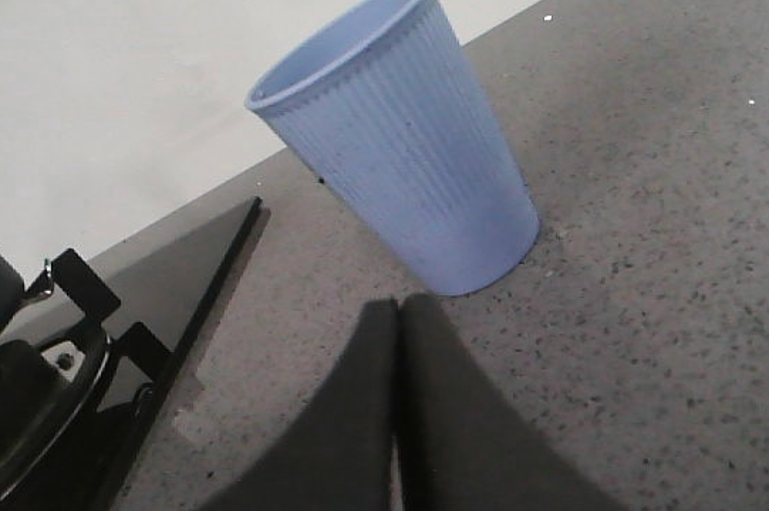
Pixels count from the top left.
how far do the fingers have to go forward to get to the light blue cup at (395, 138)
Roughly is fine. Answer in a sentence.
The approach-axis offset between the TCP and the light blue cup at (395, 138) is 12cm.
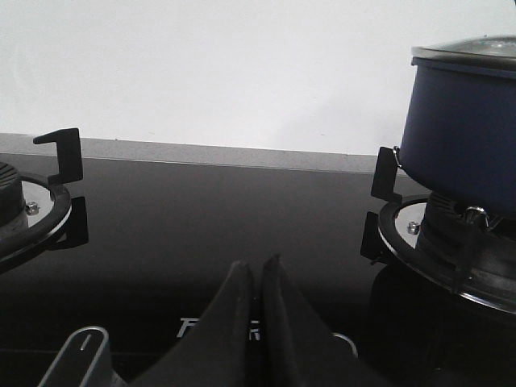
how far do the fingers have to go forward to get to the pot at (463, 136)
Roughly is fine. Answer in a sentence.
The approach-axis offset between the TCP and the pot at (463, 136) is 14cm.
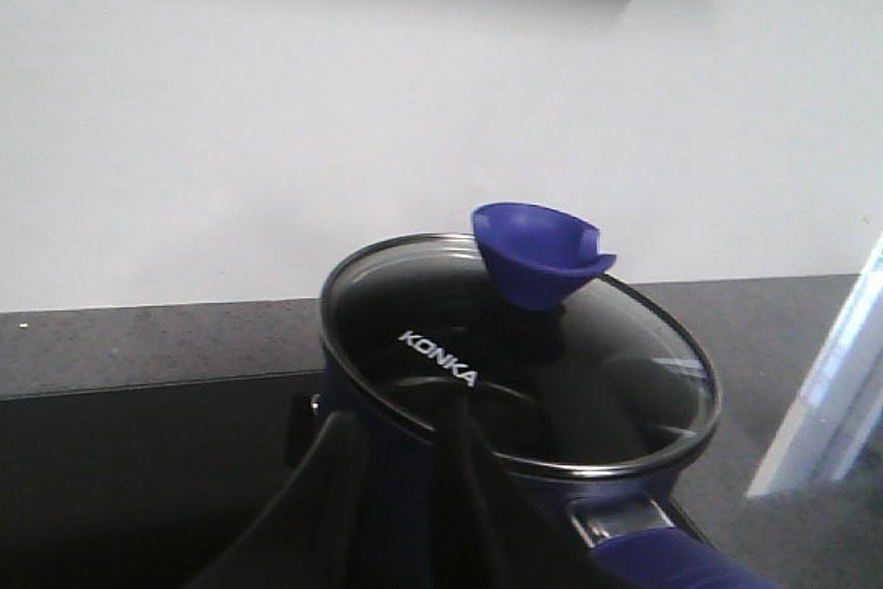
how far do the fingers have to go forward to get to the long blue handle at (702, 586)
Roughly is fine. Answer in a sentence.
The approach-axis offset between the TCP and the long blue handle at (702, 586) is 7cm.
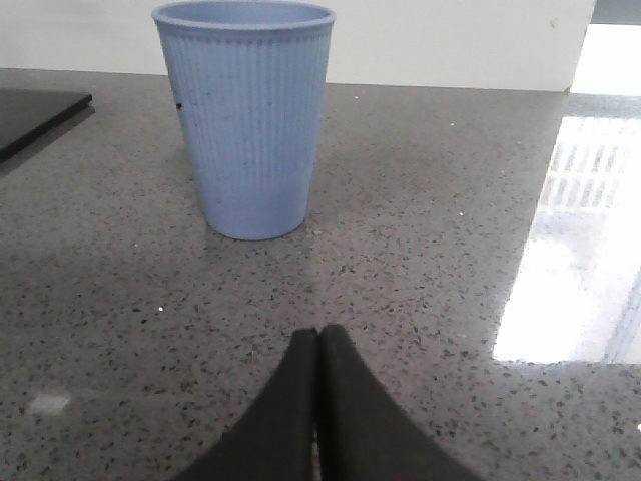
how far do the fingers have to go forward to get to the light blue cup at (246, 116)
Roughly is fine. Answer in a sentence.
The approach-axis offset between the TCP and the light blue cup at (246, 116) is 12cm.
